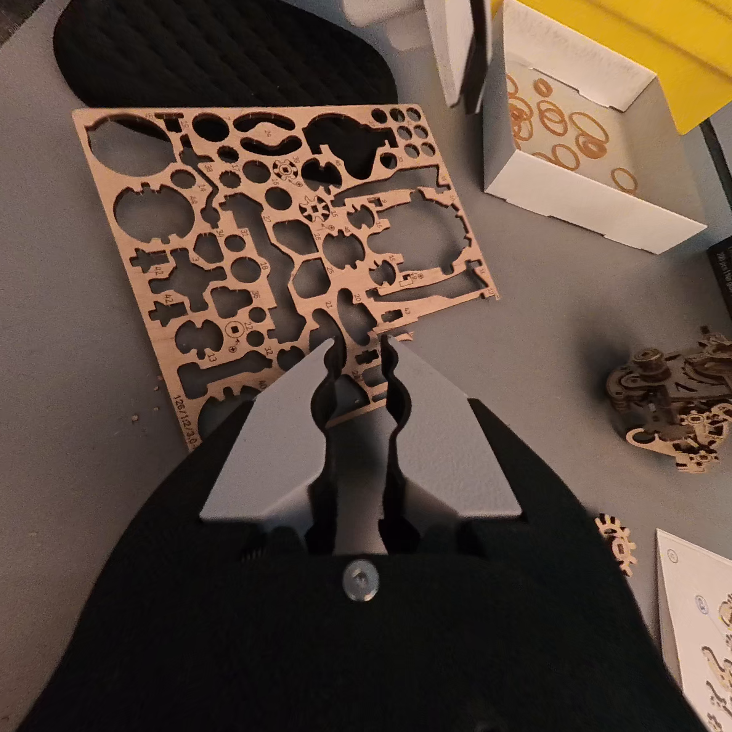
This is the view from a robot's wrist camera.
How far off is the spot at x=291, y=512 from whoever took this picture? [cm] 6.7 cm
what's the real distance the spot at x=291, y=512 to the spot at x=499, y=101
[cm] 29.6 cm
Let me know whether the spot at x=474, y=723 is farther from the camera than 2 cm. yes
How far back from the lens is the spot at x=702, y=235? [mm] 289 mm
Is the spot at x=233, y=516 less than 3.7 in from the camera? yes
